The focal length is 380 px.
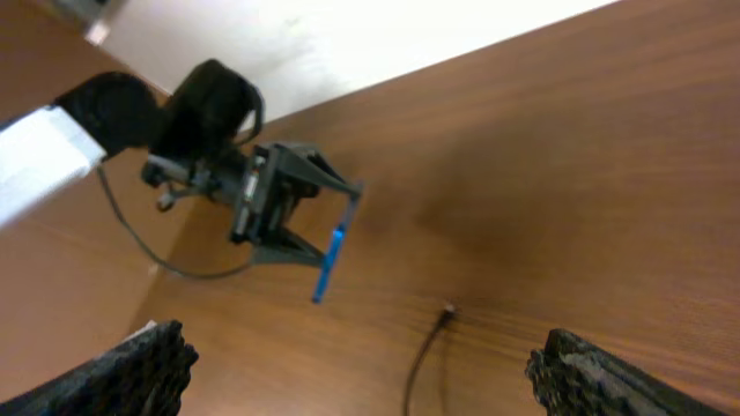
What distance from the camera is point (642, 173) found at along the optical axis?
326 millimetres

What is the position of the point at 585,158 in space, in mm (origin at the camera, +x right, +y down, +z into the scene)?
(215, -47, 365)

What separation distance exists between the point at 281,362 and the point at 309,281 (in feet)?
0.368

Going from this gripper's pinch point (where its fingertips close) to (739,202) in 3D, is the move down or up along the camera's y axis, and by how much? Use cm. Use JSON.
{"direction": "up", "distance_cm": 3.8}

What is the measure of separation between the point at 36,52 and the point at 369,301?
35.08 inches

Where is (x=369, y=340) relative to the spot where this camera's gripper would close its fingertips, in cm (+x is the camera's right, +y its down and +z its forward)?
(0.3, 11.6, 32.7)

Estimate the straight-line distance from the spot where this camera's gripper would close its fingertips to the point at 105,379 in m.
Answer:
0.055

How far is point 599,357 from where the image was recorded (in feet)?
0.241

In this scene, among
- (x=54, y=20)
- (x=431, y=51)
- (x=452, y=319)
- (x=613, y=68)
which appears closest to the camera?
(x=452, y=319)

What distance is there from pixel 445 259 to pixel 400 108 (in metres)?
0.294

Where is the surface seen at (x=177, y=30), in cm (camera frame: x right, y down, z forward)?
(-37.5, -34.9, 73.8)

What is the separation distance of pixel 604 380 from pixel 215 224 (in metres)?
0.854

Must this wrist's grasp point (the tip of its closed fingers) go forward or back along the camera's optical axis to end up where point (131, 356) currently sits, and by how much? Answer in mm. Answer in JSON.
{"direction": "back", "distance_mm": 21}

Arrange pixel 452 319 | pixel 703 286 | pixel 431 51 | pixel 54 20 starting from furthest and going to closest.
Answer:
pixel 54 20, pixel 431 51, pixel 452 319, pixel 703 286

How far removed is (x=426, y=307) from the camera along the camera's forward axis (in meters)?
0.397

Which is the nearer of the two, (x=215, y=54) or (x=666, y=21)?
(x=666, y=21)

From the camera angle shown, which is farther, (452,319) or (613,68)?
(613,68)

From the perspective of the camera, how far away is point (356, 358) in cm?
42.0

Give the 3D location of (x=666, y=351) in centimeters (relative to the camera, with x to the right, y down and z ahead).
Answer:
(20.9, 10.1, 25.9)

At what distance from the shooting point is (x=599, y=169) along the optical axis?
0.352 metres

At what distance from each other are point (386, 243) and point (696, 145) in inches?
12.50

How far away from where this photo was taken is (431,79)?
59.3cm

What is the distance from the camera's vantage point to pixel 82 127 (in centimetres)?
30.3

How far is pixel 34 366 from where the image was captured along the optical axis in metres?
0.752

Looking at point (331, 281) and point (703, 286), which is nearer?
point (703, 286)

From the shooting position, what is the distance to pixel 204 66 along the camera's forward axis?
1.263 ft

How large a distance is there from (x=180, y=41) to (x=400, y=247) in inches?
25.65
